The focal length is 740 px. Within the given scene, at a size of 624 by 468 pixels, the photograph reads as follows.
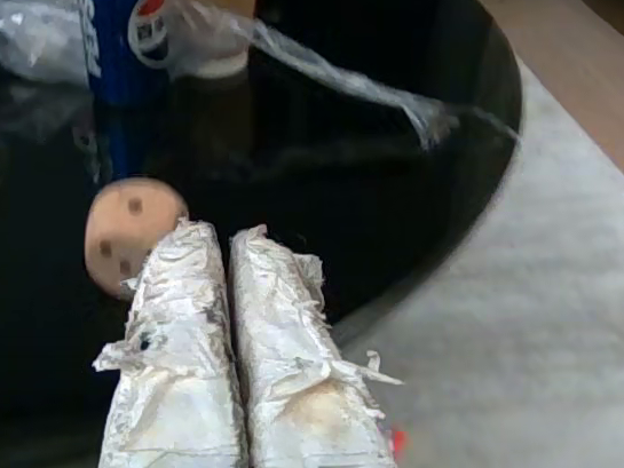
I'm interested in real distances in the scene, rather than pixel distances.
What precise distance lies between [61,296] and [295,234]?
0.150 meters

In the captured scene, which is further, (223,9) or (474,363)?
(474,363)

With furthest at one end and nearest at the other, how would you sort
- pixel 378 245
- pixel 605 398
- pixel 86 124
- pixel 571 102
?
1. pixel 571 102
2. pixel 605 398
3. pixel 86 124
4. pixel 378 245

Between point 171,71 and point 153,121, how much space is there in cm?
6.0

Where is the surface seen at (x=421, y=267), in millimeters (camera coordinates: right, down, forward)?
(61, 20, 453)

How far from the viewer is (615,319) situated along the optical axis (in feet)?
3.471

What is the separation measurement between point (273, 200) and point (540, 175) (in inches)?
35.28

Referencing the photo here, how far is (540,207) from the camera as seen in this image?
123.4cm

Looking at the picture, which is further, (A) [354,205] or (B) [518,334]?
(B) [518,334]

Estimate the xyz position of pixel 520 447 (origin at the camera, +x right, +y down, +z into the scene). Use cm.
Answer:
(23.0, 24.4, 87.8)

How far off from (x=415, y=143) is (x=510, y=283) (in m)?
0.593

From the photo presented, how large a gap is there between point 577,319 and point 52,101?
76.3 cm

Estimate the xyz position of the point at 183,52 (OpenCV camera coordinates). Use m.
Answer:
(-0.103, -0.143, 0.584)

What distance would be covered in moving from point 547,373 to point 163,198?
2.321 ft

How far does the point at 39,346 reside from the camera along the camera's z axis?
14.76 inches

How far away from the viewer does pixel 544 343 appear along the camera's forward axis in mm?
1011

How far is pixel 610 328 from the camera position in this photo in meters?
1.046

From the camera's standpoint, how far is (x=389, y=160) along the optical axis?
533mm

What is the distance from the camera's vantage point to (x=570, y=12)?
5.835 ft

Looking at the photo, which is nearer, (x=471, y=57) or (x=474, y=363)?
(x=471, y=57)

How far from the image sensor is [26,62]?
1.918ft

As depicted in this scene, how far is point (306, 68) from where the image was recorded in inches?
21.65

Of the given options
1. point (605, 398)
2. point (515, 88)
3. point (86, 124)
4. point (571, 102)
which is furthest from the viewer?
point (571, 102)
